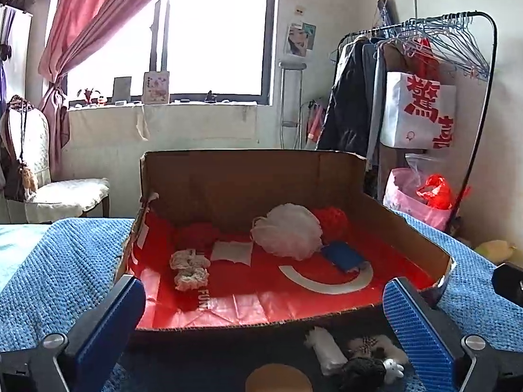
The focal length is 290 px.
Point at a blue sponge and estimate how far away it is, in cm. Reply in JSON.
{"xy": [344, 256], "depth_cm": 40.2}
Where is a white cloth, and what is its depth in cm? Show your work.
Position in the image: (232, 251)
Endpoints: (212, 249), (252, 254)
Size in pixels = sqrt((252 - 212)^2 + (254 - 249)^2) = 40 px
Physical size: about 5.7 cm
Distance from the camera = focal length * physical size / size in pixels = 290 * 5.7 / 40 = 41.3 cm
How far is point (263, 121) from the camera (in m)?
1.967
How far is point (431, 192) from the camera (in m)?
0.896
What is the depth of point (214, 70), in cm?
190.1
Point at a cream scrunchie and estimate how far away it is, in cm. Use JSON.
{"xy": [189, 270], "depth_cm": 33.3}
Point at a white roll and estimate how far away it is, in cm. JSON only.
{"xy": [327, 351], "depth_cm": 22.9}
